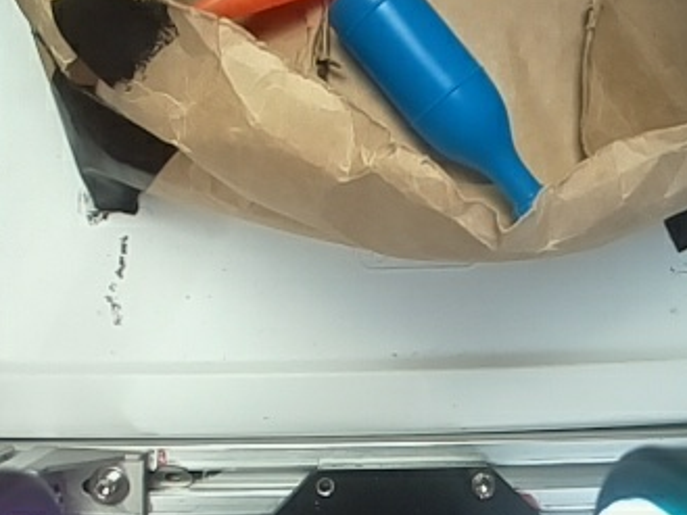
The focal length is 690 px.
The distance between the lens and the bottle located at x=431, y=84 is 0.25m.
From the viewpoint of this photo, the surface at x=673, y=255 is 0.28m away.
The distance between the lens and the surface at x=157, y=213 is 0.28m.
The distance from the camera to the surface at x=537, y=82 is 0.28m.
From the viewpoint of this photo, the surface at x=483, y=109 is 0.25m away.
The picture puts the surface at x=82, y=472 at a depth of 0.27m.
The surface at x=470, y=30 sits 0.28m from the camera.
